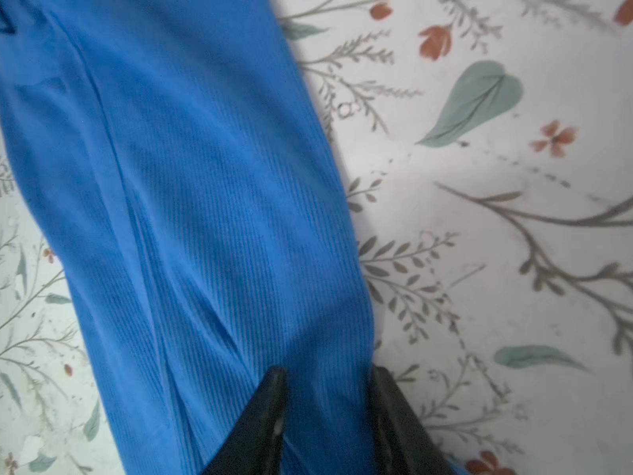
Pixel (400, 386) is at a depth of 9.6 centimetres.
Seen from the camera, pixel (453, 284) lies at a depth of 8.9 centimetres.
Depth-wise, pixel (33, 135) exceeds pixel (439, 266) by 7.6 centimetres.
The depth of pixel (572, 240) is 7.7 centimetres.
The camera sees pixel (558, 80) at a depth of 7.7 centimetres.
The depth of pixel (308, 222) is 10.0 centimetres.
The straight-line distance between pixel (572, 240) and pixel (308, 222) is 8.4 centimetres.
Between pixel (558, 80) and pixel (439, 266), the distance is 6.5 centimetres.
